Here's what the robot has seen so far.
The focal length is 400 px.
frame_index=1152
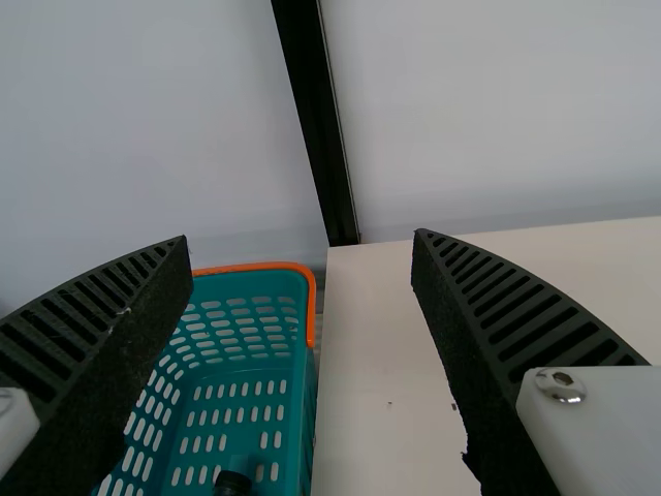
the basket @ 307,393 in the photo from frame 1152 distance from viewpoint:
35.2 centimeters.
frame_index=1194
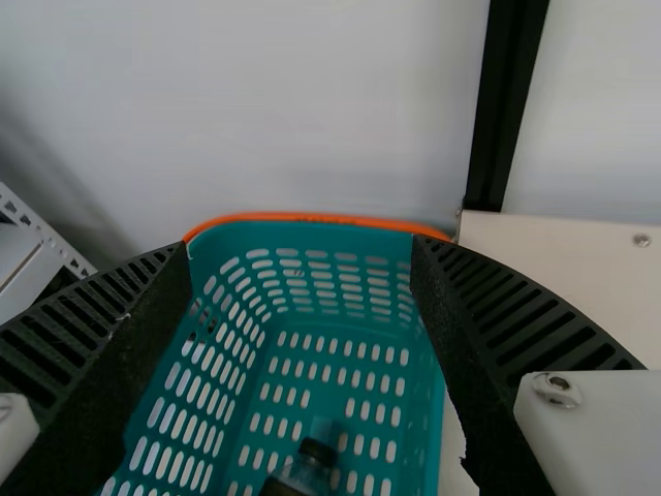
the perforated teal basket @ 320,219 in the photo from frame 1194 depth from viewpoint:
39.9 centimeters.
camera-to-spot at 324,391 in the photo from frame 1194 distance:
43.1 centimeters.
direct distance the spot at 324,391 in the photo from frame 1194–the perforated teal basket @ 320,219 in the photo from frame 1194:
18.5 centimeters.
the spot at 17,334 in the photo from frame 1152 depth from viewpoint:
8.3 centimeters.
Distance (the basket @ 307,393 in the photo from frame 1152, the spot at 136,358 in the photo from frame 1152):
27.6 centimeters.
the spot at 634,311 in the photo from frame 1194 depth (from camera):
34.3 centimeters.
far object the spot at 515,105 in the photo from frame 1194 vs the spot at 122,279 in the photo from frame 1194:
The spot at 515,105 in the photo from frame 1194.
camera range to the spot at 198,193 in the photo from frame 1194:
63.2 centimeters.
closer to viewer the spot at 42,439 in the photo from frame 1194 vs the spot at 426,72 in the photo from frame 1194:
The spot at 42,439 in the photo from frame 1194.
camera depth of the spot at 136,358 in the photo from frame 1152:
9.8 centimeters.
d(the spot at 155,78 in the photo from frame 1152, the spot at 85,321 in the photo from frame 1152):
42.3 centimeters.
